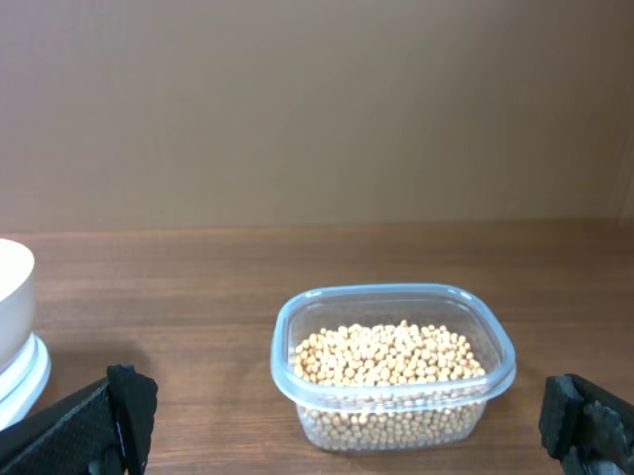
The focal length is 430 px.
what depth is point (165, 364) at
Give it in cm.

~37.8 cm

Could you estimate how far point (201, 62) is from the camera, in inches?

~21.4 in

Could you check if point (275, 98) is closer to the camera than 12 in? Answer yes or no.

no

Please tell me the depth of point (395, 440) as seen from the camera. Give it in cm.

~27.6 cm

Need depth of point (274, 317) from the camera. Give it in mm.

~436 mm

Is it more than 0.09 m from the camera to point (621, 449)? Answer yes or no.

no

